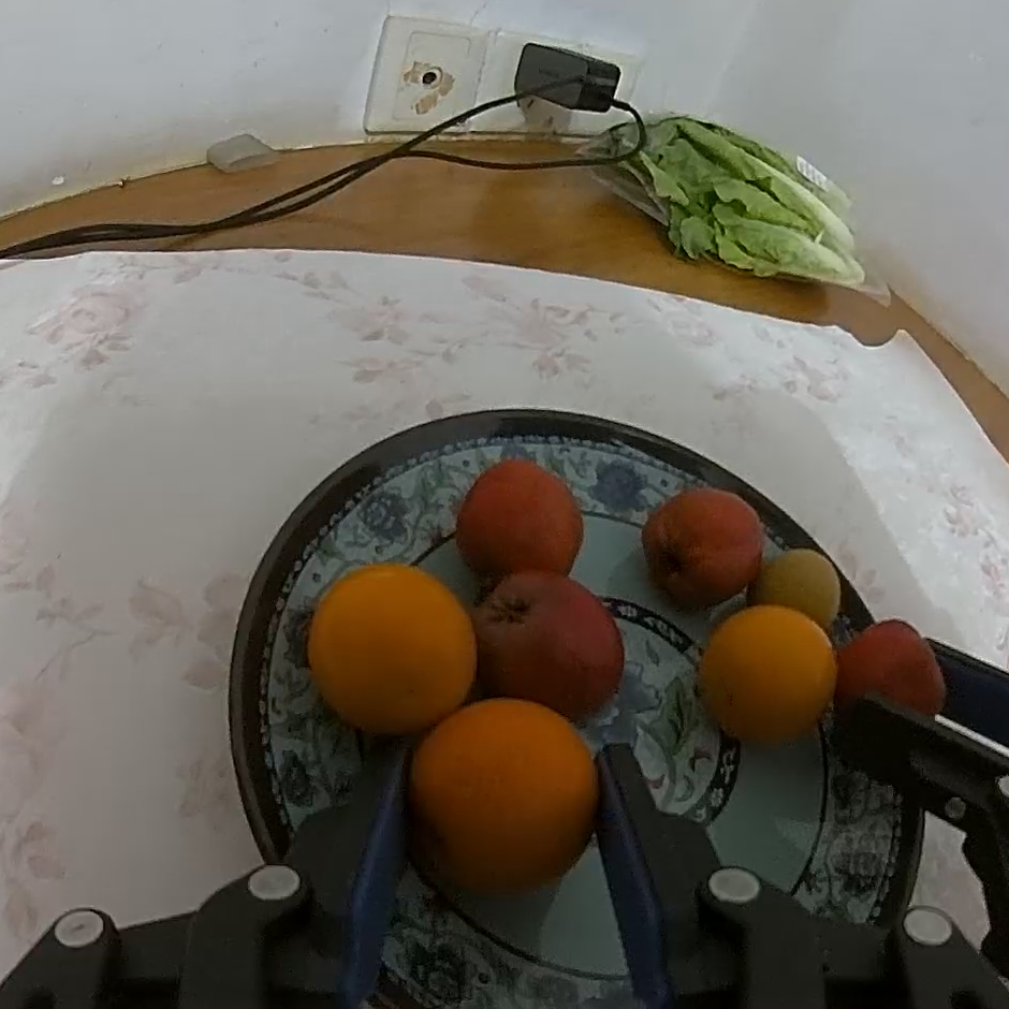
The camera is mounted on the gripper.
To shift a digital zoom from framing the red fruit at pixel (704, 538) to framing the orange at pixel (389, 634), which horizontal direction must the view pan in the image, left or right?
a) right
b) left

b) left

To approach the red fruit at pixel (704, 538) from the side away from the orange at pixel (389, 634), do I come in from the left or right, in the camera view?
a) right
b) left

a) right

